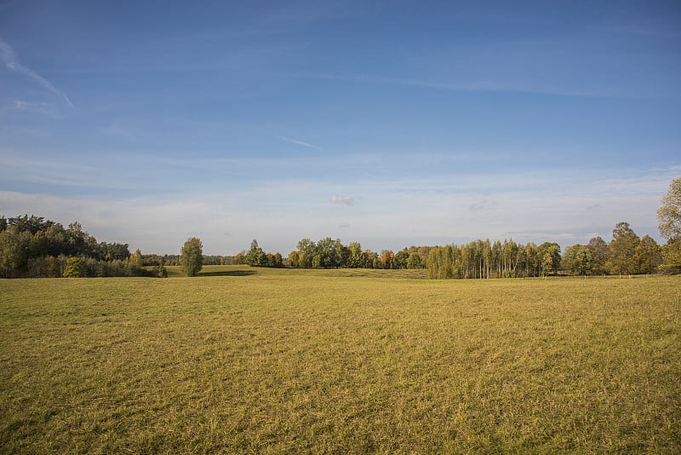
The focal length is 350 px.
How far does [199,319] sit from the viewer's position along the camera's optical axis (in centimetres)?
1842

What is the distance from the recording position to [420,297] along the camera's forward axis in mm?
27016

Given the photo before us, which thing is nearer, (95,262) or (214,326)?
(214,326)

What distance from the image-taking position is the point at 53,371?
9.77 meters

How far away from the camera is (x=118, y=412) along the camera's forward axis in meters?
7.33

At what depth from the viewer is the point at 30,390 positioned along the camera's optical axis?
8398 mm

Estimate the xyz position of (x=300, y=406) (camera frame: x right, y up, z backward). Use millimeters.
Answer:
(-870, -3939, -7605)

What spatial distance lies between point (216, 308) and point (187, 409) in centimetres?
1521

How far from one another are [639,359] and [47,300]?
3103cm

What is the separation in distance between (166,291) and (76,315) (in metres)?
12.8

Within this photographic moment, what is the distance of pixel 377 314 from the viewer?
63.9 ft

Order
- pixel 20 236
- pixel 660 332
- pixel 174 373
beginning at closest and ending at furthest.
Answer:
pixel 174 373 < pixel 660 332 < pixel 20 236

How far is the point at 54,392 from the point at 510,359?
1227 centimetres

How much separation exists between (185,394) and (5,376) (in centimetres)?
552

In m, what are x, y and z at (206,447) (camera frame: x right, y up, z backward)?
(-2.33, -3.83, -6.02)

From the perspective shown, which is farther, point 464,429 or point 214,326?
point 214,326

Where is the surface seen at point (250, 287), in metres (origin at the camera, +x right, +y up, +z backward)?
(-9.83, -6.57, -37.88)

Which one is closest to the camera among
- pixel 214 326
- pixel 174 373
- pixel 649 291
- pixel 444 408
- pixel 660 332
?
pixel 444 408

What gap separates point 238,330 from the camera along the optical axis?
619 inches

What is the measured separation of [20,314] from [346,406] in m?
20.1

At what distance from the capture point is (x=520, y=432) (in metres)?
6.47

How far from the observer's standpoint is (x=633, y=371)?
29.7 feet

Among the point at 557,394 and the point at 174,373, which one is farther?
the point at 174,373
